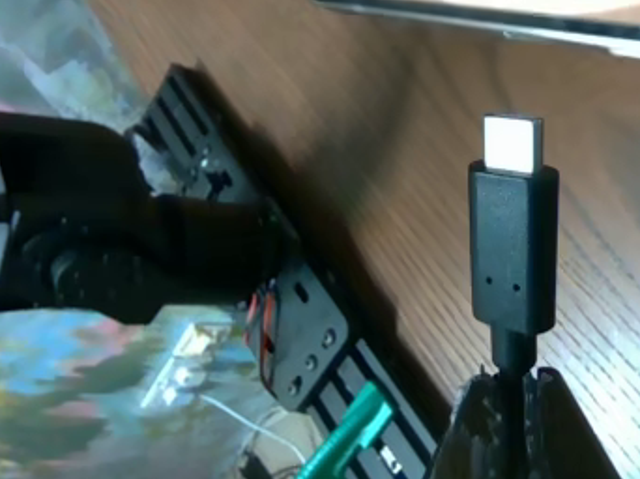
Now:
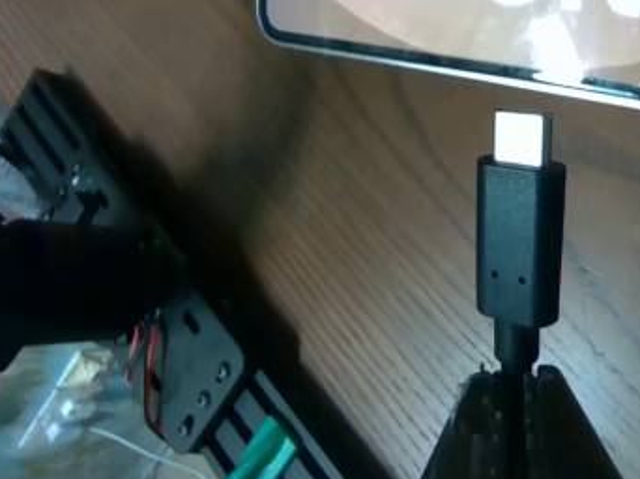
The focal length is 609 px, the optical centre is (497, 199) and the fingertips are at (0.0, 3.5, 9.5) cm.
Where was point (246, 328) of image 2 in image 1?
[349, 300]
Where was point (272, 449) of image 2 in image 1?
[370, 412]
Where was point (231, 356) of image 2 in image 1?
[336, 324]
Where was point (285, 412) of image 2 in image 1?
[383, 379]
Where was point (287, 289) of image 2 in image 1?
[386, 265]
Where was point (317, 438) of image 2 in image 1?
[411, 404]
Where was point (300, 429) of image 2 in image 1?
[396, 395]
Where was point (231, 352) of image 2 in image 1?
[336, 321]
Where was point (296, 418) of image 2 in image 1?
[393, 384]
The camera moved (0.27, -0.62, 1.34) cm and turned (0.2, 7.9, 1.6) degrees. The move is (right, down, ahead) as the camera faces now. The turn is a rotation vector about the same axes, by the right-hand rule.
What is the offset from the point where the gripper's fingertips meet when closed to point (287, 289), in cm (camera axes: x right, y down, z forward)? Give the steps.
Match in image 1: (386, 265)
Lens distortion: small
With the camera's turn undone = (386, 265) rotated by (-0.2, -7.9, -1.6) degrees = (298, 274)
Shift in y = 274 - 289 = -15 px
Pixels from centre = 274 - 199 = 75 px
Depth = (focal length * move down - pixels from centre * move ahead) / shift = (609 * (-0.62) - 75 * 1.34) / (-15) = (-377.58 - 100.5) / (-15) = -478.08 / (-15) = 31.9 cm
Right of the camera = (x - centre x) * depth / focal length = (287 - 497) * 31.9 / 609 = -11.0 cm
Down from the camera = (y - centre y) * depth / focal length = (289 - 199) * 31.9 / 609 = 4.7 cm
From the fingertips = (right, down, depth) - fingertips = (-11.0, 4.7, 31.9) - (0.0, 3.5, 9.5) = (-11.0, 1.2, 22.4) cm
If I closed now, would that point be between the fingertips? no
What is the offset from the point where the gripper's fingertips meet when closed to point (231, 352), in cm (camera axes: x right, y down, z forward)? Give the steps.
Match in image 1: (336, 321)
Lens distortion: small, but the parallax is too slight for a reliable depth
Depth by eye ≈ 29.9 cm
Right of the camera ≈ -13.2 cm
Down from the camera ≈ 7.6 cm
From the fingertips = (right, down, depth) - fingertips = (-13.2, 7.6, 29.9) - (0.0, 3.5, 9.5) = (-13.2, 4.1, 20.4) cm
If I closed now, would that point be between the fingertips? no
